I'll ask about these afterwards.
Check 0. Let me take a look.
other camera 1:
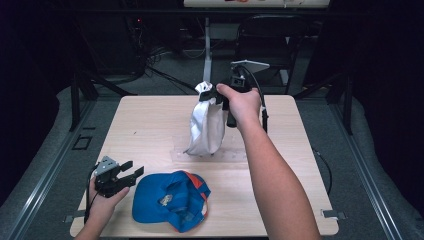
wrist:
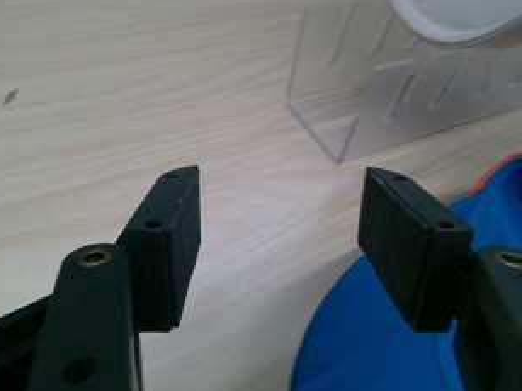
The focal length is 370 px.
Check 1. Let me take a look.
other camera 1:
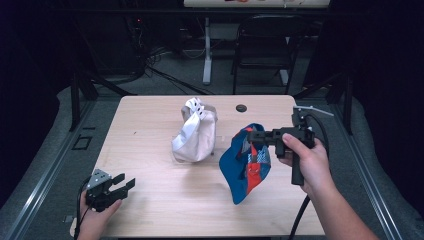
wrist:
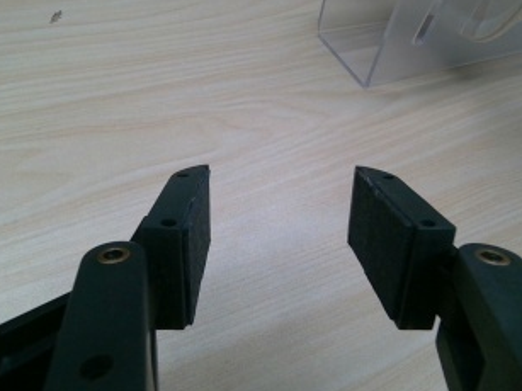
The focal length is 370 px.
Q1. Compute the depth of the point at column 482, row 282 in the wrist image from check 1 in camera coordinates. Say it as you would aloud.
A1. Six centimetres.

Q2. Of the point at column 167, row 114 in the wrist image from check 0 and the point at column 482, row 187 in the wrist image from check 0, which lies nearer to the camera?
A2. The point at column 482, row 187 in the wrist image from check 0.

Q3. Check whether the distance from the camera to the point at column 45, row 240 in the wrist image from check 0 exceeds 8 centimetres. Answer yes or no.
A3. Yes.

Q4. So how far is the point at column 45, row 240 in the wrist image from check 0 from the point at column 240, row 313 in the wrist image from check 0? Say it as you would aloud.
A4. Ten centimetres.

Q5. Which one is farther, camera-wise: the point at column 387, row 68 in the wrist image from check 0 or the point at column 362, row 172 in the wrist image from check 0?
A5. The point at column 362, row 172 in the wrist image from check 0.

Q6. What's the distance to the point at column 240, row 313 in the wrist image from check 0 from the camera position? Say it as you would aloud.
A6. Sixteen centimetres.

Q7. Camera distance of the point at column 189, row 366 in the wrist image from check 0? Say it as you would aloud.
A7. Fifteen centimetres.

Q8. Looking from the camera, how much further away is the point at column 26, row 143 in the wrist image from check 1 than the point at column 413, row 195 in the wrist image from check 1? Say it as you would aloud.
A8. Nine centimetres.

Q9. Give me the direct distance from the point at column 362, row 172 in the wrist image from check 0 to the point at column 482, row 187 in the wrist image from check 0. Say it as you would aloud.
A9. Seven centimetres.

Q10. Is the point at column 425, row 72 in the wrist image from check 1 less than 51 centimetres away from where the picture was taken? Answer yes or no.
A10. Yes.

